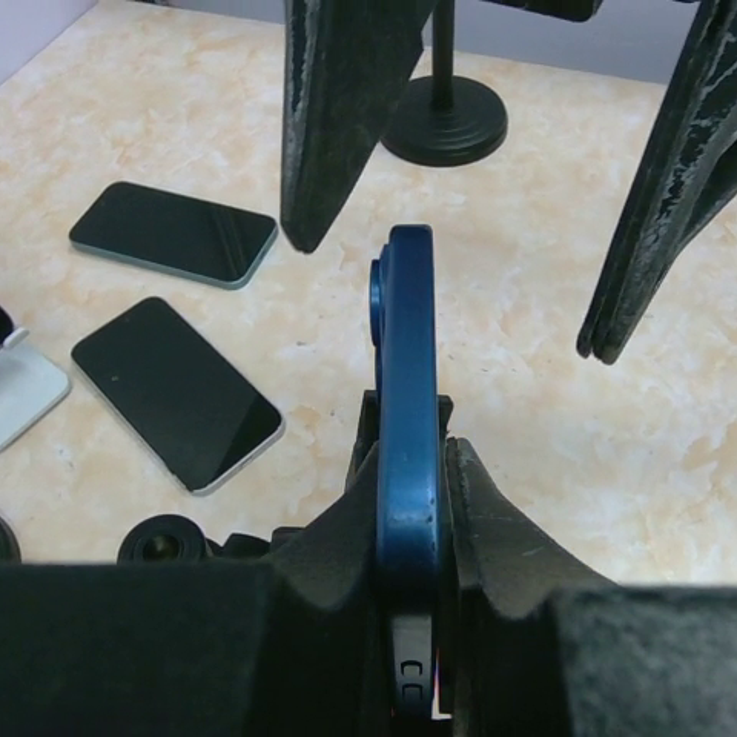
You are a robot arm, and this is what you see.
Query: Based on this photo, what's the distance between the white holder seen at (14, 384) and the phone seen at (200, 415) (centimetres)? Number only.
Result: 12.6
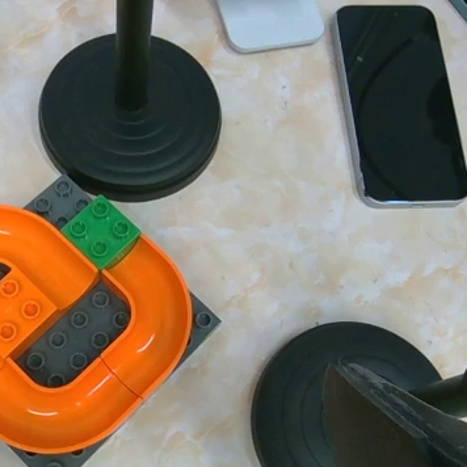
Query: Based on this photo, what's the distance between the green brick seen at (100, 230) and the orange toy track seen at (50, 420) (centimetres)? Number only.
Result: 10.3
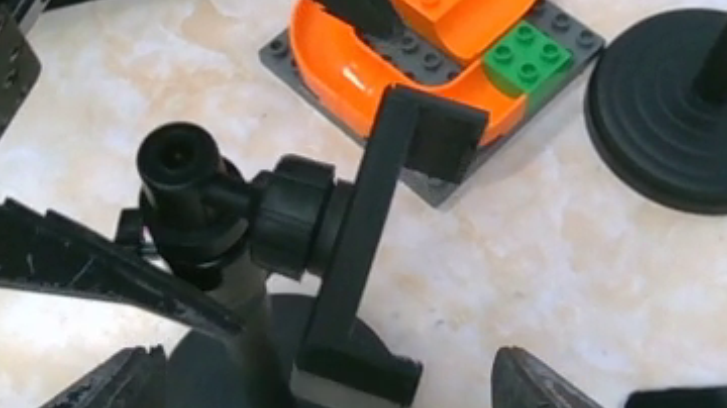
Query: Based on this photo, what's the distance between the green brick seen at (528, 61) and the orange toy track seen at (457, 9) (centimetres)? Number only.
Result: 4.9
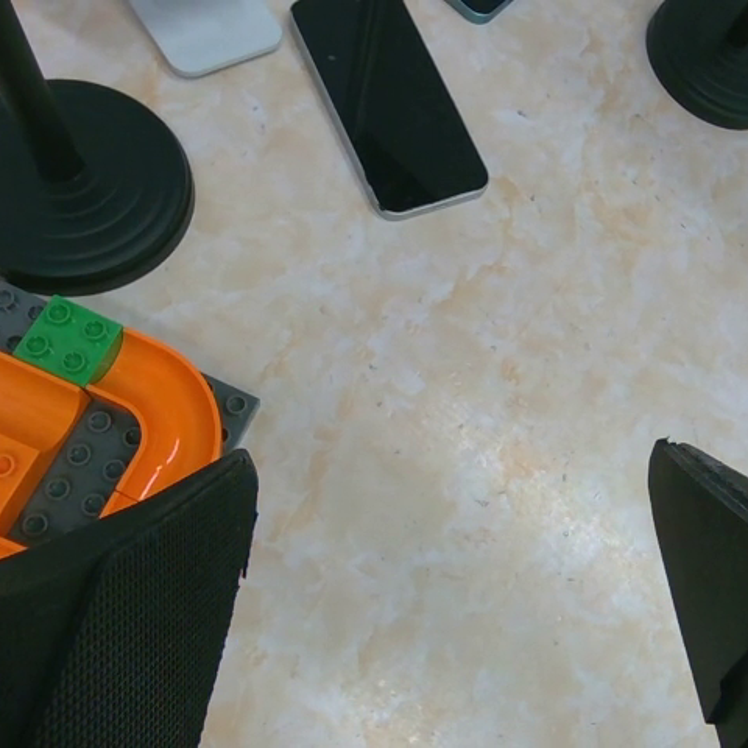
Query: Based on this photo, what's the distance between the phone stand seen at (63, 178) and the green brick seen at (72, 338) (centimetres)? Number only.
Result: 8.3
